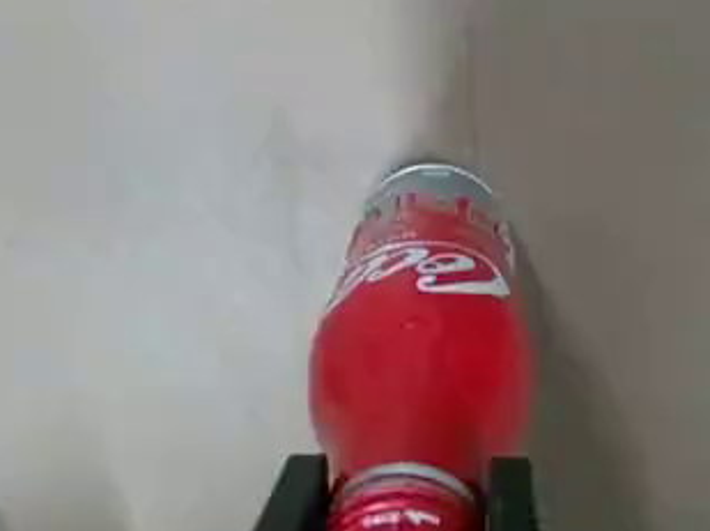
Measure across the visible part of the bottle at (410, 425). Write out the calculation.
Actual size: about 4.0 cm
Edges: (315, 425), (525, 425)
Apparent size = 525 - 315 = 210 px
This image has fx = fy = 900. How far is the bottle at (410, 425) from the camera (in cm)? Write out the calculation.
Depth = focal length * actual size / apparent size = 900 * 4.0 / 210 = 17.1 cm
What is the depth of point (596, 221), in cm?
30.4
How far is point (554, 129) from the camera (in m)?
0.297
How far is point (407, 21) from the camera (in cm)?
29.2
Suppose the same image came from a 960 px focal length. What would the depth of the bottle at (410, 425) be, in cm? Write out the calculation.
Depth = focal length * actual size / apparent size = 960 * 4.0 / 210 = 18.3 cm
